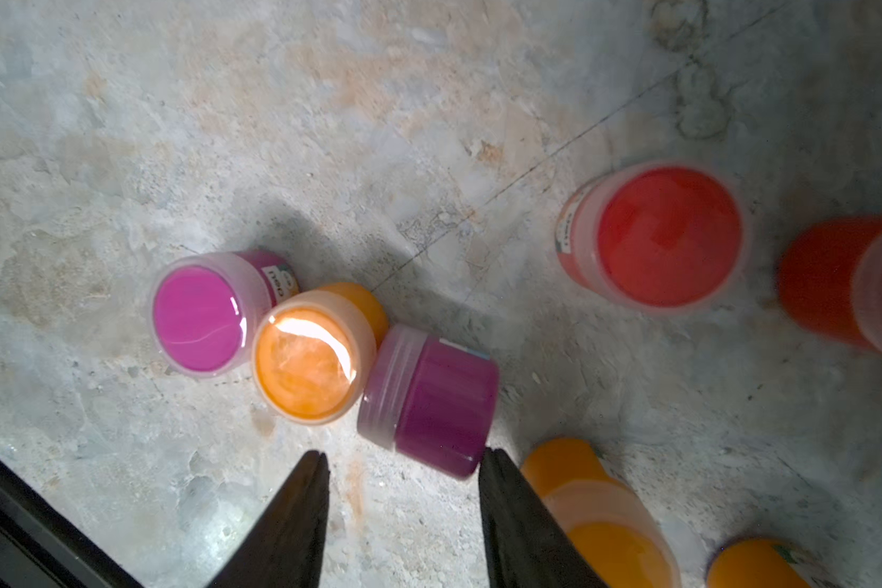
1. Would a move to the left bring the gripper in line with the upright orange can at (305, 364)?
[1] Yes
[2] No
[1] Yes
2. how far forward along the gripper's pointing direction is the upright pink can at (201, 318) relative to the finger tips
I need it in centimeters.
2.2cm
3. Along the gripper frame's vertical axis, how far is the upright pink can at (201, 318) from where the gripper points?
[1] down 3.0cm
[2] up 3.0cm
[2] up 3.0cm
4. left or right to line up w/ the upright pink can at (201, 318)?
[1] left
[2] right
[1] left
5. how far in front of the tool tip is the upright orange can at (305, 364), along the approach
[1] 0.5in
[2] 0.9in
[1] 0.5in
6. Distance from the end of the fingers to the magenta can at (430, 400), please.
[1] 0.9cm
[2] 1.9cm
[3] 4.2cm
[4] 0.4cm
[2] 1.9cm
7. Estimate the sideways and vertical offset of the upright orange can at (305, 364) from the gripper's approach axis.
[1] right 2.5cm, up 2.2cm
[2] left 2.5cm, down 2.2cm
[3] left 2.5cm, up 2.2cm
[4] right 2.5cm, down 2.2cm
[3] left 2.5cm, up 2.2cm
